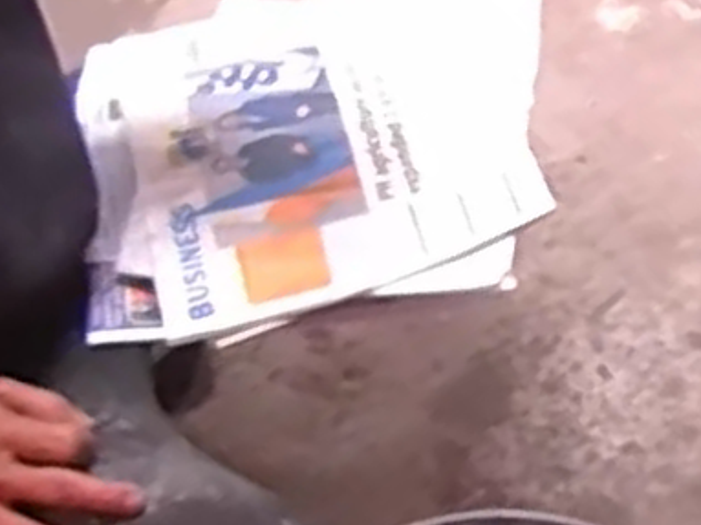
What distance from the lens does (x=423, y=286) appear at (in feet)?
2.867

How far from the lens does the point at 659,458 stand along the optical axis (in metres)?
1.054

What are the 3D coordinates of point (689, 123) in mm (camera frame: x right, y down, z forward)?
(370, -152, 1319)

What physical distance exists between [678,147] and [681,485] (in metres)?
0.421

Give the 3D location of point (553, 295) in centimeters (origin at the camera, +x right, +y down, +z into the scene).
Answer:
(19.8, 3.3, 120.3)

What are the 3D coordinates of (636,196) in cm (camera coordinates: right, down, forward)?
(29.7, -6.8, 126.8)

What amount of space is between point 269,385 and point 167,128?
0.315 meters

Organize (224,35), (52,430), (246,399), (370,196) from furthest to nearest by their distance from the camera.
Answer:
(246,399), (224,35), (370,196), (52,430)

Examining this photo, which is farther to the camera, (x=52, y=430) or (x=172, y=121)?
(x=172, y=121)

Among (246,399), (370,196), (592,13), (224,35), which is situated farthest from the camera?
(592,13)

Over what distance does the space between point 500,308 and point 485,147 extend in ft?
1.054

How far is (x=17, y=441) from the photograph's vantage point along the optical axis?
777mm

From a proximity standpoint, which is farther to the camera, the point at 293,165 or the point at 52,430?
the point at 293,165

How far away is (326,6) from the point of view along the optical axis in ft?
3.542

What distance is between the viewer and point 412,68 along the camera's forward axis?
996 millimetres

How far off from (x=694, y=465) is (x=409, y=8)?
461 millimetres

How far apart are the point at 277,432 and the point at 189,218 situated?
0.288 meters

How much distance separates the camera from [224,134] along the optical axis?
964 millimetres

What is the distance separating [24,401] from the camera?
79.7cm

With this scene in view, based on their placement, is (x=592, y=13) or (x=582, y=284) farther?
(x=592, y=13)

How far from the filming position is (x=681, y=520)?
3.316 feet

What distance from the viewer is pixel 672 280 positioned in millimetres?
1172

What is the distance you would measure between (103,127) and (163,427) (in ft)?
0.836
